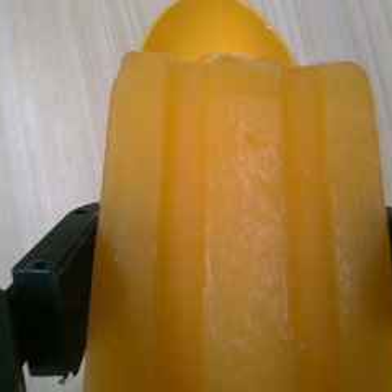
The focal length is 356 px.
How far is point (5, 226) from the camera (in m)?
0.196
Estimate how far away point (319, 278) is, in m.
0.074
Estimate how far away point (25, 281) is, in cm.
6.4
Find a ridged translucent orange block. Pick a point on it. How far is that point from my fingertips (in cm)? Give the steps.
Where the fingertips would meet: pixel (229, 216), depth ≈ 11.2 cm
Ridged translucent orange block: pixel (241, 237), depth ≈ 7.5 cm
Ahead = object depth − fingertip depth = 7.5 − 11.2 = -3.7 cm
Right of the fingertips ≈ -0.1 cm
Down from the fingertips ≈ 0.2 cm
Total distance = √(ahead² + right² + down²) = √((-3.7)² + (-0.1)² + 0.2²) = 3.7 cm
